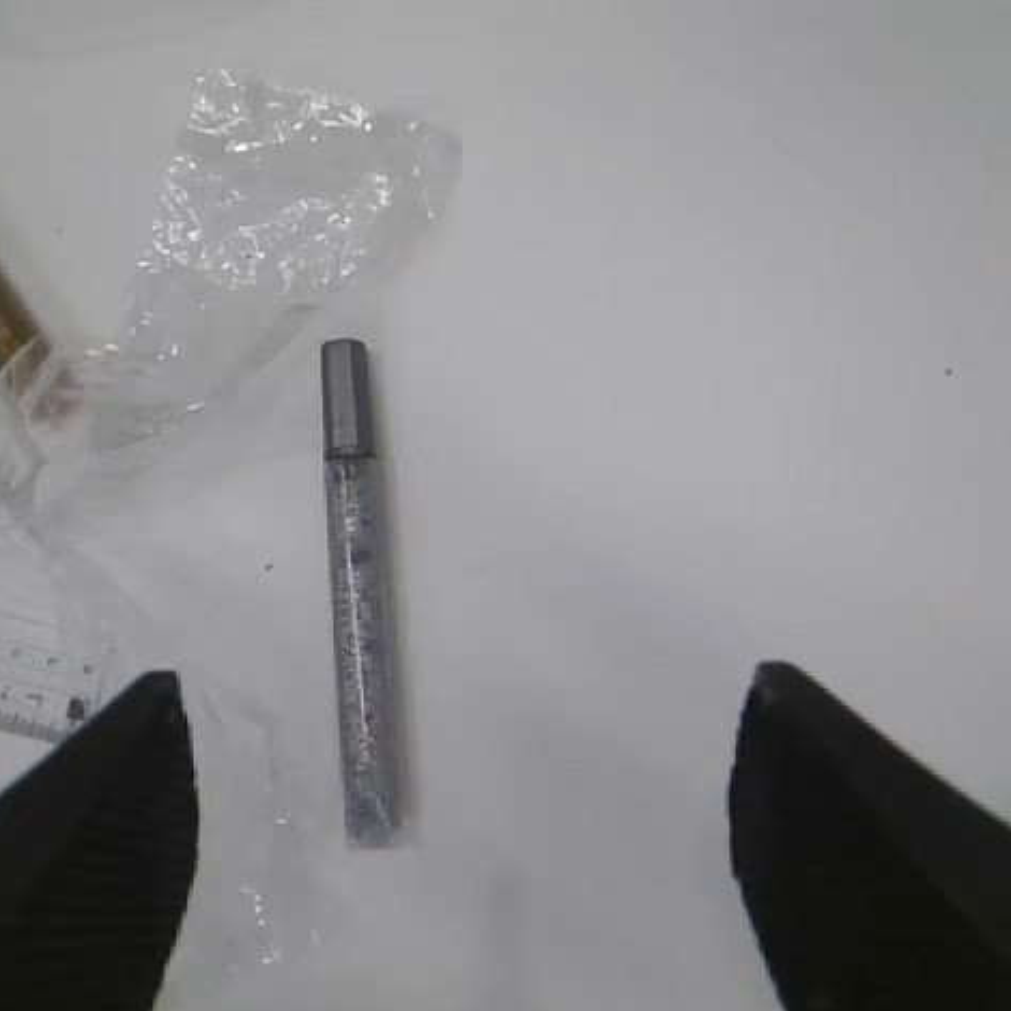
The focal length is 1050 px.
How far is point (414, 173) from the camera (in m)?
0.296
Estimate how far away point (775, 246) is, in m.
0.279
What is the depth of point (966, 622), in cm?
25.8
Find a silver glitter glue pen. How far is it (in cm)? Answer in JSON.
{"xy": [360, 592], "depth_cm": 26.7}
